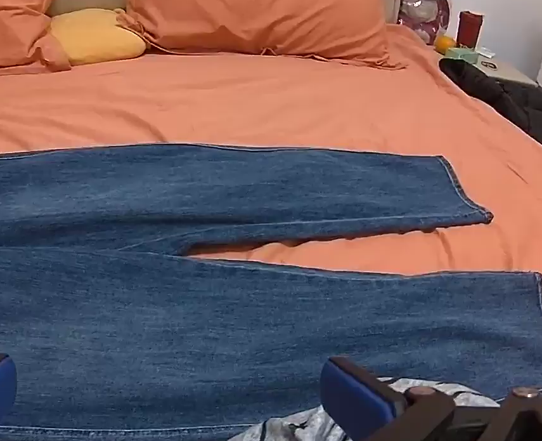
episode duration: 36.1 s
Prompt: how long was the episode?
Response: 36.1 s

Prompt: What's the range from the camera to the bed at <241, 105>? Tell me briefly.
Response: The bed at <241, 105> sits 0.797 m from the camera.

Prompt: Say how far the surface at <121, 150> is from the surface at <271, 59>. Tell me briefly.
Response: The surface at <121, 150> and the surface at <271, 59> are 0.508 m apart.

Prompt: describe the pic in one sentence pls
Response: A pair of blue jeans is laid out flat on a bed with orange bedding, with parts of a gripper visible at the bottom edge.

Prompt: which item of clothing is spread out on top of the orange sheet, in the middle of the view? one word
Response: Jeans

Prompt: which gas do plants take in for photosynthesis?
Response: Carbon dioxide

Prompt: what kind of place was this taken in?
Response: It looks like a bedroom.

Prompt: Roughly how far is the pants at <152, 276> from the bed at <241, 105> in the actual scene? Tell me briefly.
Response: distance from the pants at <152, 276> to the bed at <241, 105> is roughly 0.433 m

